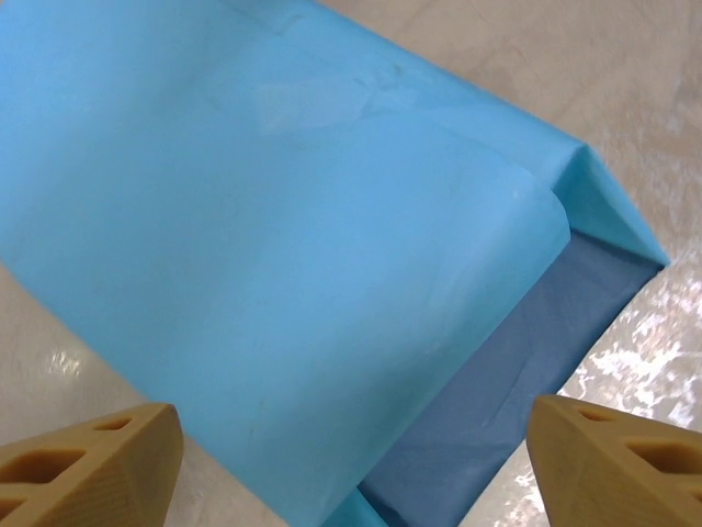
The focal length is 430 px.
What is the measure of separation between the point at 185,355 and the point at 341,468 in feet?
0.209

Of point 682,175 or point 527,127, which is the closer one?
point 527,127

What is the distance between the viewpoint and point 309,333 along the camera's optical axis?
0.462ft

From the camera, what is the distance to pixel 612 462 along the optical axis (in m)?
0.065

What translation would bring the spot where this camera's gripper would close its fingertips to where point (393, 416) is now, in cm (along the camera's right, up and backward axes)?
(1.4, -1.5, -4.2)

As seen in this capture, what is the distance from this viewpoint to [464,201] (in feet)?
0.445

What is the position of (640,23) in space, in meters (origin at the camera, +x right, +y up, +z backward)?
(0.144, 0.117, -0.208)

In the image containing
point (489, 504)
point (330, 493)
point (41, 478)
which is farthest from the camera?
point (489, 504)

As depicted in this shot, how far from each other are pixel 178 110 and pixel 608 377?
0.213 meters

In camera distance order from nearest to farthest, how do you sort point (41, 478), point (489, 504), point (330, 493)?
point (41, 478) < point (330, 493) < point (489, 504)

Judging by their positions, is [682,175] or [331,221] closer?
[331,221]

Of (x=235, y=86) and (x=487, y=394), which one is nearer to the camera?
(x=235, y=86)

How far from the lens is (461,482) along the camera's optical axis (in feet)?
0.639

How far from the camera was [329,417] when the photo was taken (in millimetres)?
135

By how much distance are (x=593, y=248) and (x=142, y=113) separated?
20.1 centimetres

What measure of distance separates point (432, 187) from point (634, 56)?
15.3 centimetres

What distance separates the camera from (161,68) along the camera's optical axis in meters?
0.157

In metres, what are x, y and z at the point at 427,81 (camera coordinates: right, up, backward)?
(0.028, 0.061, -0.146)

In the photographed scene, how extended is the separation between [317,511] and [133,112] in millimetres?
152

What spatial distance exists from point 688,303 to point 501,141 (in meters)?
0.130

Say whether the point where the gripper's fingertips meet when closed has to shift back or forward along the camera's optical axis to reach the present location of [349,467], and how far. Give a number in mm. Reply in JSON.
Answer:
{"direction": "forward", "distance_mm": 40}

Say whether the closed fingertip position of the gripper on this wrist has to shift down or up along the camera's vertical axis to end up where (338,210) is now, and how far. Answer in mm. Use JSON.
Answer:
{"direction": "up", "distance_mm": 51}

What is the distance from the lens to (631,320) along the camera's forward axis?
19.4cm

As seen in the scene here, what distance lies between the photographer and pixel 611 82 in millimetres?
207

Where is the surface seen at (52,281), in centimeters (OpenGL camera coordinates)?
(-11.0, -0.8, -15.8)

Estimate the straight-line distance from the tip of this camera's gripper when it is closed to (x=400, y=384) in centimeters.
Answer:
4.3

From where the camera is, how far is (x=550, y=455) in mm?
84
